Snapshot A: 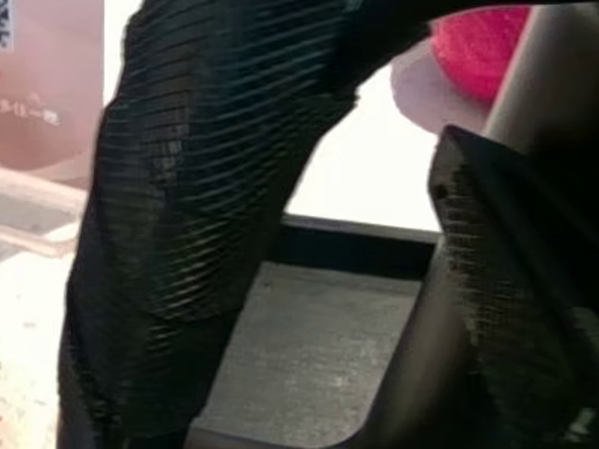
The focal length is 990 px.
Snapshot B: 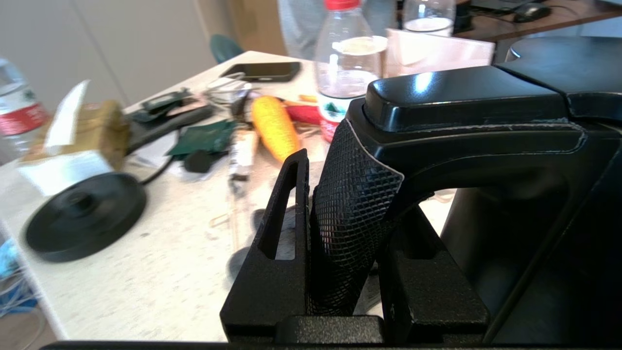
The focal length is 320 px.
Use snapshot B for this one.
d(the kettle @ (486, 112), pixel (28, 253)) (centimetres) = 47
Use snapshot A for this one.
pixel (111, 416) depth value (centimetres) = 13
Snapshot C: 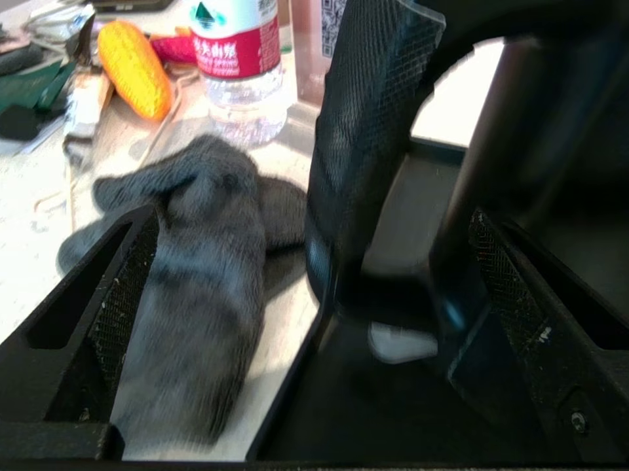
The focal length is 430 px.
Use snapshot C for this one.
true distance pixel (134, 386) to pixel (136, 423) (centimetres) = 2
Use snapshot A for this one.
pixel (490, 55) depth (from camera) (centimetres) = 36
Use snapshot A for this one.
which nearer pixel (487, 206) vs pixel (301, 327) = pixel (487, 206)
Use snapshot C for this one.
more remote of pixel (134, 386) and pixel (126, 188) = pixel (126, 188)
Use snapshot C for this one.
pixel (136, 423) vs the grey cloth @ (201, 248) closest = pixel (136, 423)
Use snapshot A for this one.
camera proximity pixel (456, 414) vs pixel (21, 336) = pixel (456, 414)
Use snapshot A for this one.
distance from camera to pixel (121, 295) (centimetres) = 12
